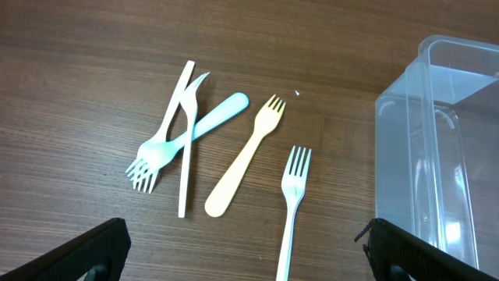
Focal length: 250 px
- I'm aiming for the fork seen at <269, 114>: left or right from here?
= right
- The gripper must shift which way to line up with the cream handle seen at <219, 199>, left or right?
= left
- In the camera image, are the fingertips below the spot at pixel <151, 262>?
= no
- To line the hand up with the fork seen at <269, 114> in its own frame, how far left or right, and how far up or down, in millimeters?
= right by 23 / down by 31
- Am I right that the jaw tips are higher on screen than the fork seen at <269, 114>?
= no
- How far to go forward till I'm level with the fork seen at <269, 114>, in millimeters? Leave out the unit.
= 213
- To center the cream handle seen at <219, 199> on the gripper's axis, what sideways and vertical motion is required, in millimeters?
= left by 32 / down by 100
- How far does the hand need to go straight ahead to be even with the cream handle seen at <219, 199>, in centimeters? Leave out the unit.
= 14
